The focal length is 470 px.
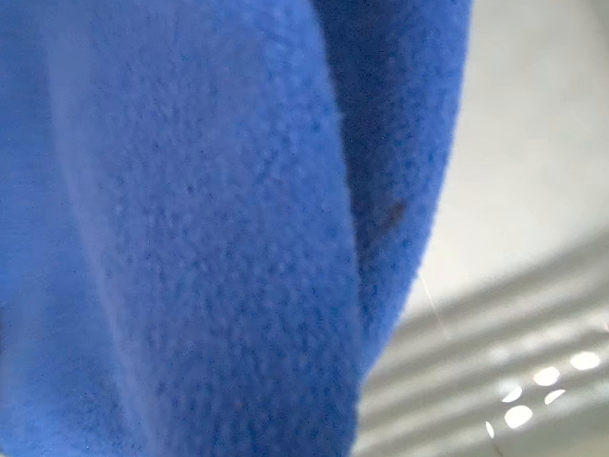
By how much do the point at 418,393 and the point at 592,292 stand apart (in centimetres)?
5.7

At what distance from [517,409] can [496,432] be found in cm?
1.0

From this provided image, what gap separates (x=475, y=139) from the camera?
0.13 metres

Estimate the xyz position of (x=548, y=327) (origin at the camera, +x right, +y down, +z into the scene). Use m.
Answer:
(0.070, 0.026, 0.149)

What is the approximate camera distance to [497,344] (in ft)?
0.50

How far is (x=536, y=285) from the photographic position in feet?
0.48

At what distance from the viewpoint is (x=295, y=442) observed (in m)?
0.07

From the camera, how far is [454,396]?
158 mm

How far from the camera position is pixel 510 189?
0.453ft

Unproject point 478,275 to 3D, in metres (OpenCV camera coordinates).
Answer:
(0.049, 0.012, 0.146)

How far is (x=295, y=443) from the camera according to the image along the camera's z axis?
0.07 metres

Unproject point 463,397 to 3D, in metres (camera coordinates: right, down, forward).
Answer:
(0.048, 0.049, 0.158)

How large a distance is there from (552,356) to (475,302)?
2.7 centimetres

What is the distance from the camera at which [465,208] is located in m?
0.14

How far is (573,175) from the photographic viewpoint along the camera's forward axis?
136mm

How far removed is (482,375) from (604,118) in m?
0.08
